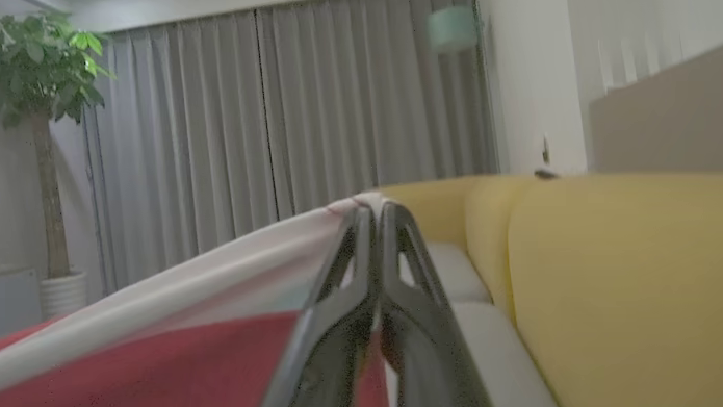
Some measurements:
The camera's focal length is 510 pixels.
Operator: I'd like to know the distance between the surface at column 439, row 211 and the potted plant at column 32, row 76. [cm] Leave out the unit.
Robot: 243
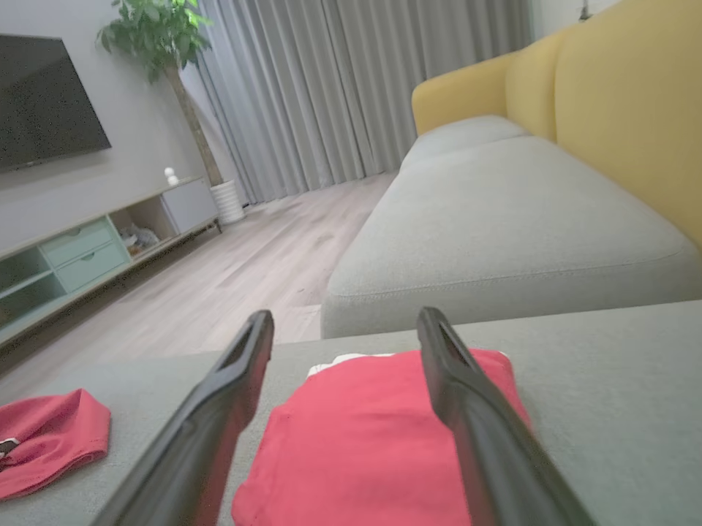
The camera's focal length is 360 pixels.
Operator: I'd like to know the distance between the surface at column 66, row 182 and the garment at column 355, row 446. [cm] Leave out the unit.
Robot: 287
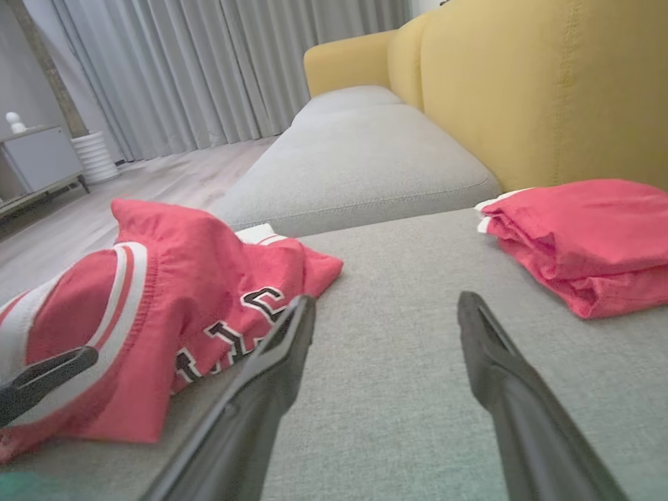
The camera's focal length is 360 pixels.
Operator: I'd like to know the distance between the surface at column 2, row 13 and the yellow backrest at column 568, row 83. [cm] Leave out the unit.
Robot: 386
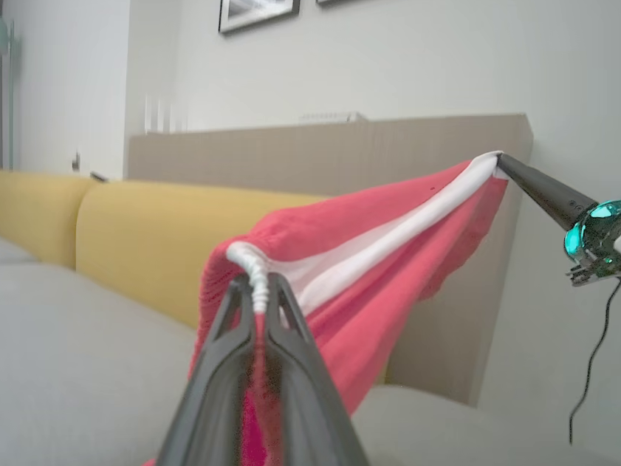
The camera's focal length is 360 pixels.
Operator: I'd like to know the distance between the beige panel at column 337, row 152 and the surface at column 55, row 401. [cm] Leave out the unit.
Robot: 84
